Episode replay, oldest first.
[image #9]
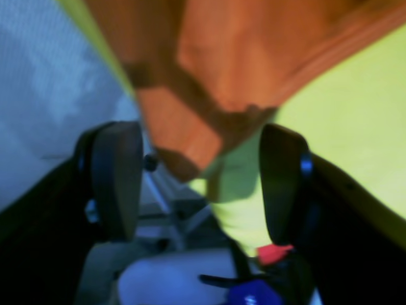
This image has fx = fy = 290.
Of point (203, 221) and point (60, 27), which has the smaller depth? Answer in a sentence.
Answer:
Between point (203, 221) and point (60, 27), the lens is nearest to point (60, 27).
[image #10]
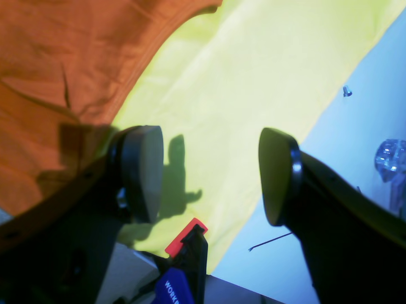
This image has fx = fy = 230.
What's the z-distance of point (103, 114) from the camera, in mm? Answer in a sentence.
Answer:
The image puts point (103, 114) at a depth of 196 mm.
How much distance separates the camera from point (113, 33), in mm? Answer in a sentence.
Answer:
In this image, the depth of point (113, 33) is roughly 184 mm.
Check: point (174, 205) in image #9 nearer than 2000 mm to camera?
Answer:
Yes
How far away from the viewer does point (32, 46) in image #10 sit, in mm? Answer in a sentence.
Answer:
The distance from the camera to point (32, 46) in image #10 comes out to 167 mm.
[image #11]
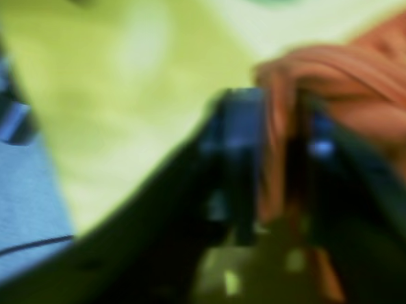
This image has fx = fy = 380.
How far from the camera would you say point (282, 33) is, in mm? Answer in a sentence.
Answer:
Looking through the camera, point (282, 33) is about 196 mm away.
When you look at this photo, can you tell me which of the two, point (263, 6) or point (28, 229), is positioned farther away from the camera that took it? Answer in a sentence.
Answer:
Looking at point (263, 6) and point (28, 229), the one further back is point (28, 229).
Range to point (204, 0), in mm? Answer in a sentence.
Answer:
The estimated depth of point (204, 0) from the camera is 201 mm.
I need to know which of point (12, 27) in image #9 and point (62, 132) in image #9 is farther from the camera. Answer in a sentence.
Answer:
Comparing point (62, 132) in image #9 and point (12, 27) in image #9, the more distant object is point (62, 132) in image #9.
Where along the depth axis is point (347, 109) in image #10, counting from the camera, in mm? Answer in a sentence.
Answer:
The image puts point (347, 109) in image #10 at a depth of 393 mm.
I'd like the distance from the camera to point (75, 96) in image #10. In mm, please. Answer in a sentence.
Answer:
From the lens, point (75, 96) in image #10 is about 187 mm away.
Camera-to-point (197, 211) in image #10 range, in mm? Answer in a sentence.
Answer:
The image puts point (197, 211) in image #10 at a depth of 294 mm.
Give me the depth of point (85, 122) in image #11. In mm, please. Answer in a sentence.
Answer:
From the lens, point (85, 122) in image #11 is about 207 mm away.
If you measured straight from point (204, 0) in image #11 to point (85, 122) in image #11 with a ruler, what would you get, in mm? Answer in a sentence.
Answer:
distance from point (204, 0) in image #11 to point (85, 122) in image #11 is roughly 89 mm
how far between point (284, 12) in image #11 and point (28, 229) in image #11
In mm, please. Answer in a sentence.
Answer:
Measured point to point, point (284, 12) in image #11 and point (28, 229) in image #11 are 849 mm apart.
